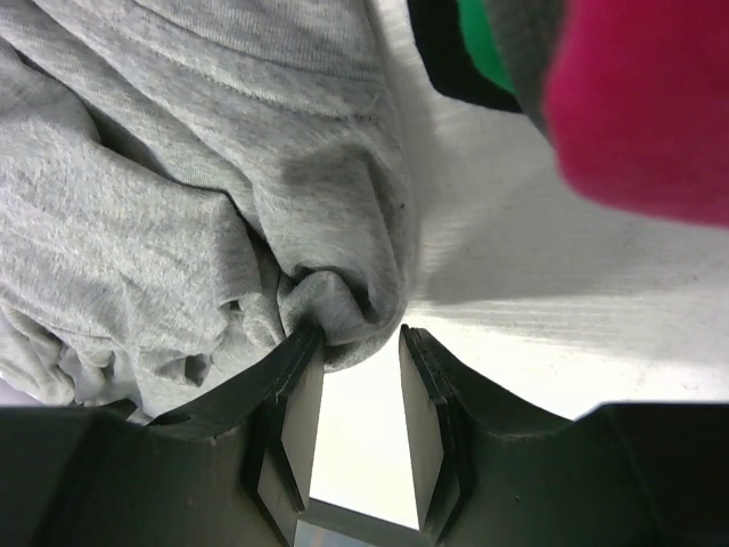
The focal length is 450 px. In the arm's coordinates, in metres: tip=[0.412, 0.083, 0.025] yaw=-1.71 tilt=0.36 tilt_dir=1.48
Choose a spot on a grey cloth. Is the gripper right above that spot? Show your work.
Grey cloth: pixel (206, 194)
Where the gripper would land: (353, 328)
Offset right in the image ~ -0.044 m
Offset up in the image ~ 0.044 m
Image right, in the arm's axes = (cos(yaw), sin(yaw)) = (cos(-1.71), sin(-1.71)) = (-0.139, -0.990)
Image up, in the arm's axes = (-sin(yaw), cos(yaw)) = (0.990, -0.139)
Move = offset right * image right + offset up * image up = -0.044 * (-0.139, -0.990) + 0.044 * (0.990, -0.139) = (0.050, 0.037) m
Goal = tip + move = (0.412, 0.083) + (0.050, 0.037) = (0.462, 0.120) m
Distance to move = sqrt(0.050**2 + 0.037**2) = 0.062 m
Lined up (within 0.02 m)? 0.062 >= 0.02, so no
